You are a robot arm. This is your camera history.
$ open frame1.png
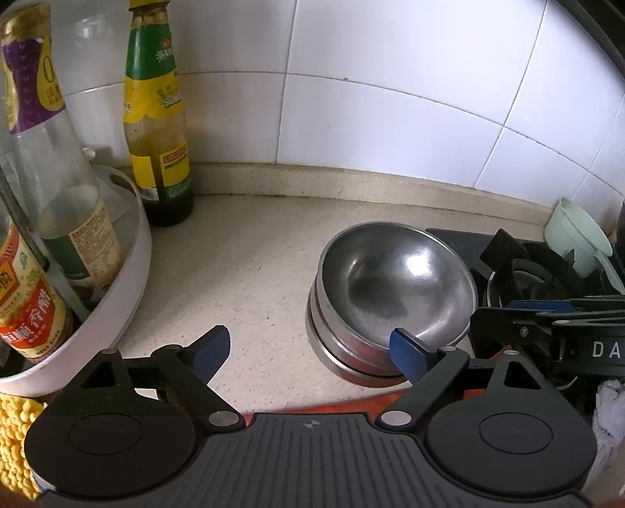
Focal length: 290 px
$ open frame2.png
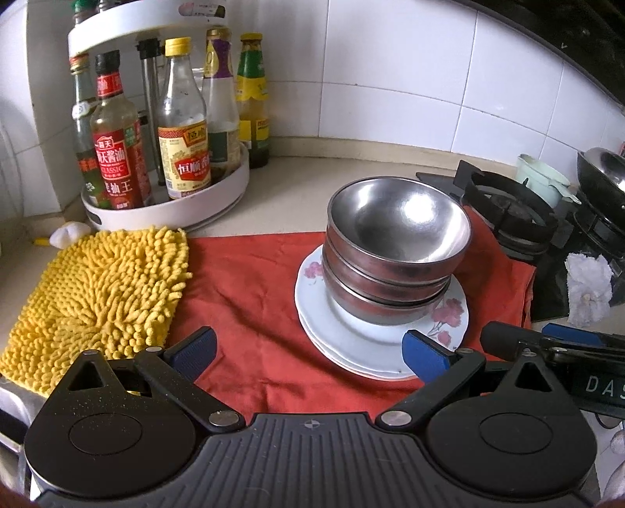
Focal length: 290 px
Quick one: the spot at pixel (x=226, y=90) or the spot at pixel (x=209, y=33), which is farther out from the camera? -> the spot at pixel (x=226, y=90)
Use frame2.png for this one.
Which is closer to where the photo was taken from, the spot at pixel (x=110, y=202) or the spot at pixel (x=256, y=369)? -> the spot at pixel (x=256, y=369)
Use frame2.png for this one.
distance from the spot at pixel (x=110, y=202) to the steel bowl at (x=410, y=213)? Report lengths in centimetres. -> 31.3 centimetres
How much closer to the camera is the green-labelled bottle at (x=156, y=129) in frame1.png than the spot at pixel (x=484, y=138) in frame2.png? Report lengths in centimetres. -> 27.4 centimetres
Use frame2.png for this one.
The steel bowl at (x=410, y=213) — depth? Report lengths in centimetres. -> 21.9 centimetres
